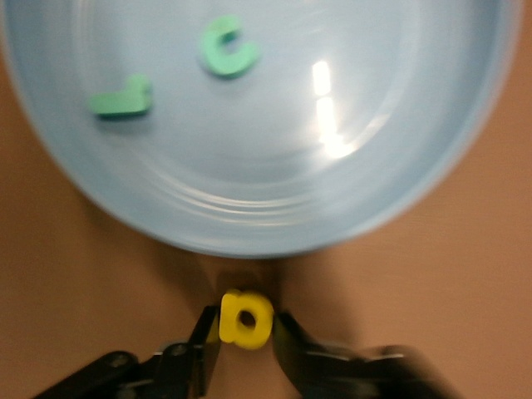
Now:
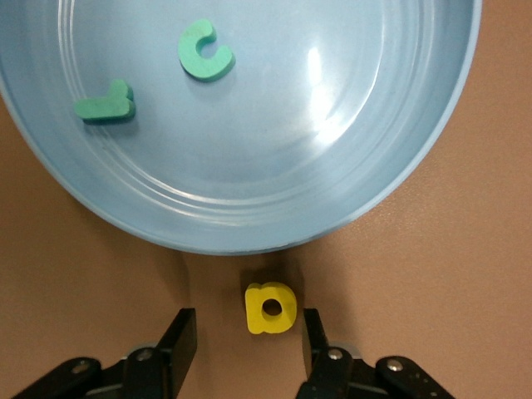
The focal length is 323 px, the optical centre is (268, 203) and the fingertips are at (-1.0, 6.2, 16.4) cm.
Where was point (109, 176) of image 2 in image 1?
[120, 174]
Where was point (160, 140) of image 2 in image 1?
[173, 137]
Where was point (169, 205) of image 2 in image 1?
[177, 202]
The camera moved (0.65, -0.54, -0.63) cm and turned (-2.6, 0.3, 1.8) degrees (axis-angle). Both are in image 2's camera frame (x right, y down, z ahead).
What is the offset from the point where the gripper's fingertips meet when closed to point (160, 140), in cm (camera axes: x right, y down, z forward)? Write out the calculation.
In image 1: (173, 137)
Lens distortion: small
Without the rotation = (173, 137) rotated by (2.6, -0.3, -1.8) degrees = (168, 125)
Shift in y = 125 - 140 = -15 px
Pixels from centre = 125 - 203 = -78 px
Depth = (focal length * move down - pixels from centre * move ahead) / shift = (323 * (-0.54) - (-78) * (-0.63)) / (-15) = (-174.42 - 49.14) / (-15) = -223.56 / (-15) = 14.9 cm
Right of the camera = (x - centre x) * depth / focal length = (160 - 268) * 14.9 / 323 = -5.0 cm
Down from the camera = (y - centre y) * depth / focal length = (140 - 203) * 14.9 / 323 = -2.9 cm
From the fingertips = (right, down, depth) - fingertips = (-5.0, -2.9, 14.9) - (-1.0, 6.2, 16.4) = (-4.0, -9.1, -1.5) cm
Between the fingers? no
